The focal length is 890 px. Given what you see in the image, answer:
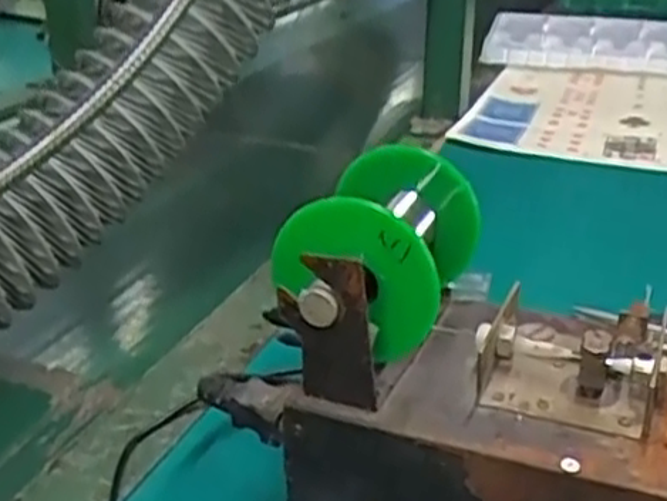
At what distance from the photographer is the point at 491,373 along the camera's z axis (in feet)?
1.16

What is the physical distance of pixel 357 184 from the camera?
1.351ft

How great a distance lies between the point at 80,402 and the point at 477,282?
0.22m

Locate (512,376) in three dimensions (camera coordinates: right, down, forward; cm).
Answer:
(7.3, 5.1, 35.8)

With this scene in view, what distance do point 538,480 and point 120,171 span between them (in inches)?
11.39

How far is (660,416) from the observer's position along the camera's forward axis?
13.08 inches

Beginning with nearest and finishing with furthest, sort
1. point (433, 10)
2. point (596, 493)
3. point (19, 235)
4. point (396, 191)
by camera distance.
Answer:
point (596, 493)
point (396, 191)
point (19, 235)
point (433, 10)

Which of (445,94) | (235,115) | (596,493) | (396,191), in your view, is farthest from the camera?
(235,115)

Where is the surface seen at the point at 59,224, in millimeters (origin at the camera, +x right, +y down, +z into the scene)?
(-145, -14, 476)

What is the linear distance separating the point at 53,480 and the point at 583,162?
556 millimetres

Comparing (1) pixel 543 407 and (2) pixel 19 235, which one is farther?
(2) pixel 19 235

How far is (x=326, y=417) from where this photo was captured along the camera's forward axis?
0.34 metres

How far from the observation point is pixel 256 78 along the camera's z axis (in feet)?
4.53

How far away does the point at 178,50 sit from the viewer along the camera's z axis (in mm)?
496

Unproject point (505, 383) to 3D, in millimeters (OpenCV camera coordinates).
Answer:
(68, 53, 350)

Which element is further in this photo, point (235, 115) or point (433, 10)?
point (235, 115)

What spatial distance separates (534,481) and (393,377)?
7.2cm

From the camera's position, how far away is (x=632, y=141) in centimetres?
85.4

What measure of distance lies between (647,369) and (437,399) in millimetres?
82

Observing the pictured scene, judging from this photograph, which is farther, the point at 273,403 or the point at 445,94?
the point at 445,94

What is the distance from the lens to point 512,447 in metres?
0.32

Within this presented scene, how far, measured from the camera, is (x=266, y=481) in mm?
405

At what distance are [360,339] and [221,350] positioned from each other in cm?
20.5
